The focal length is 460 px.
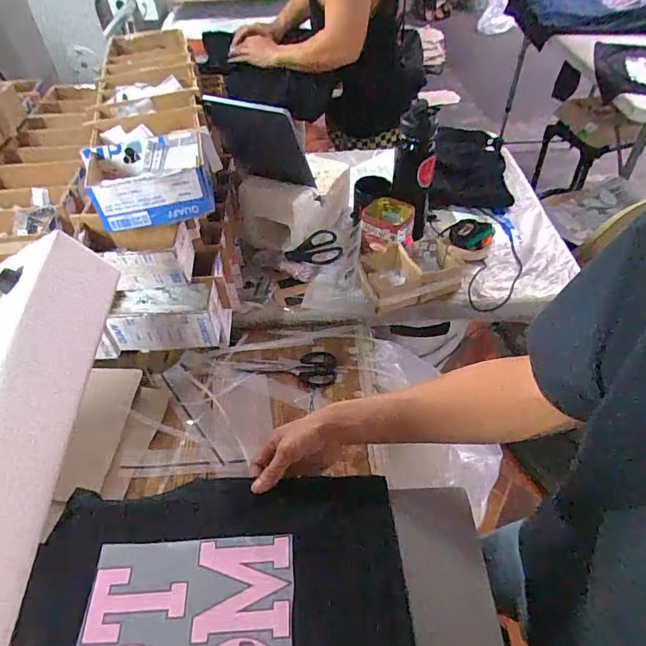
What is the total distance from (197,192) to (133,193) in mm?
81

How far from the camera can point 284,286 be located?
0.911m

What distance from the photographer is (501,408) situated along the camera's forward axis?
44.2 centimetres

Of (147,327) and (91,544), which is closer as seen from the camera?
(91,544)

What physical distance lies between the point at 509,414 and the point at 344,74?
1.100 meters

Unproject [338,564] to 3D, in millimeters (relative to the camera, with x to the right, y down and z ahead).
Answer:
(17, 257, 495)

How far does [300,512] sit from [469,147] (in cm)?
102.2

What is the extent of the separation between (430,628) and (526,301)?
611mm

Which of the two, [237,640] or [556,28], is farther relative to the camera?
[556,28]

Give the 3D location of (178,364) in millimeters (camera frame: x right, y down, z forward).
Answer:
(-257, 74, 826)

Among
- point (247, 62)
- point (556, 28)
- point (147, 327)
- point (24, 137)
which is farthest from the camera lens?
point (556, 28)

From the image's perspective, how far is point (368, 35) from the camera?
118.3cm

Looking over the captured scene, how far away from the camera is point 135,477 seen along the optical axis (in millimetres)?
693

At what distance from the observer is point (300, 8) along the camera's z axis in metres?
1.304

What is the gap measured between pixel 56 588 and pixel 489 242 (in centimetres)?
89.6

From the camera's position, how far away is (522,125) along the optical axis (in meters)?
2.537

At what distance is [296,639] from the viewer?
17.94 inches

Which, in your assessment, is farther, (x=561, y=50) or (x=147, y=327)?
(x=561, y=50)

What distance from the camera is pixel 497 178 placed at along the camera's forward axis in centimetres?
114.0

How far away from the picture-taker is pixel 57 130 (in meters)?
0.901

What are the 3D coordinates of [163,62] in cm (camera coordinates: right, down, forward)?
(-30.0, -49.0, 87.3)

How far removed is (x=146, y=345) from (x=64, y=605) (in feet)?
1.115

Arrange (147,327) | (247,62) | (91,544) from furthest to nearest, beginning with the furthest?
(247,62), (147,327), (91,544)
